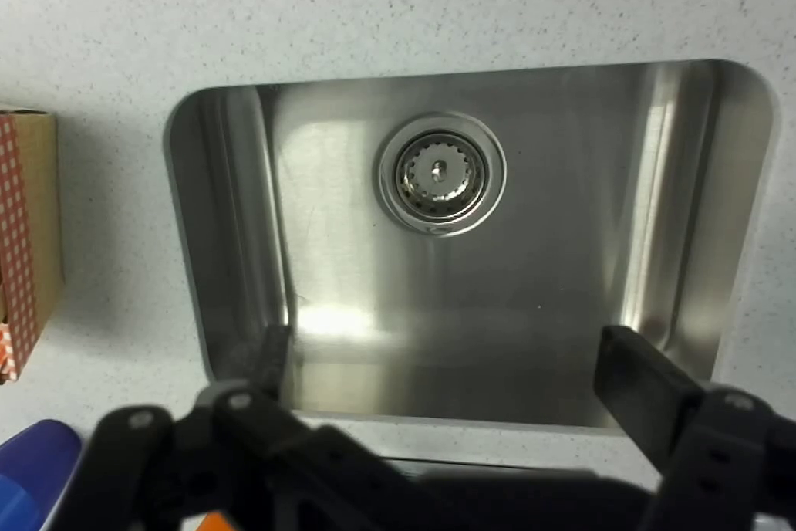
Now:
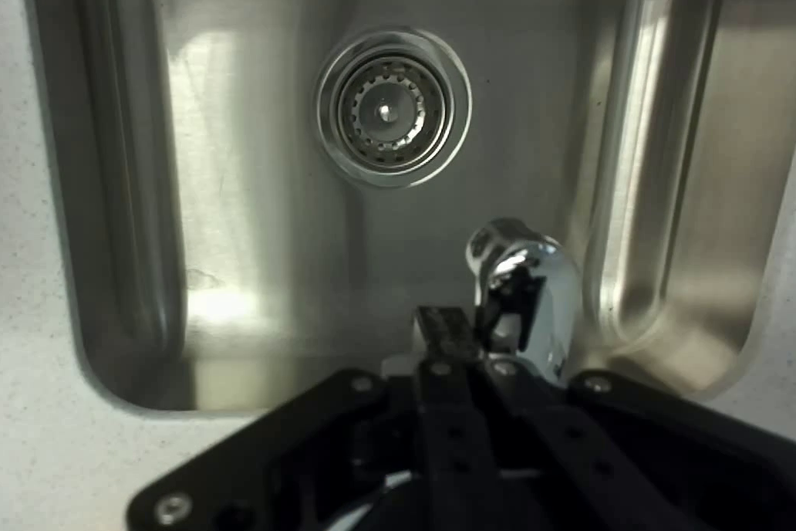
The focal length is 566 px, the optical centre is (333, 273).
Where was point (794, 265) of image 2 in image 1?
[738, 341]
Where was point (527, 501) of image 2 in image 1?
on the gripper
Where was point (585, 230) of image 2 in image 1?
[609, 271]
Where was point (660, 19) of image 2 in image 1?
[669, 102]
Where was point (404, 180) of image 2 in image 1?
[454, 227]
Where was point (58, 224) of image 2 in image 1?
[191, 295]
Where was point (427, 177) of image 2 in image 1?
[474, 225]
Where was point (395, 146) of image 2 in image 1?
[444, 200]
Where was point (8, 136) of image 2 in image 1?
[161, 244]
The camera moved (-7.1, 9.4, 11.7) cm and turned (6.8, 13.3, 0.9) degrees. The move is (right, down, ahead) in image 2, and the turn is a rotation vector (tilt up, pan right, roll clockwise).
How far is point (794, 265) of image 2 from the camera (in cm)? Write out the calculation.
In image 1: (738, 341)
Lens distortion: small
Without the rotation = (738, 341) rotated by (-6.8, -13.3, -0.9) degrees = (572, 393)
Parallax in x = 572 - 794 = -222 px
Pixels from centre = 572 - 333 = 239 px
Depth = (focal length × move right - pixels from centre × move ahead) / parallax = (566 × (-7.1) - 239 × 11.7) / (-222) = (-4018.6 - 2796.3) / (-222) = -6814.9 / (-222) = 30.7 cm
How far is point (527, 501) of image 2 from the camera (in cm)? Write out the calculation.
In image 1: it moves with the camera, so can't triangulate
Depth ≈ 9.0 cm
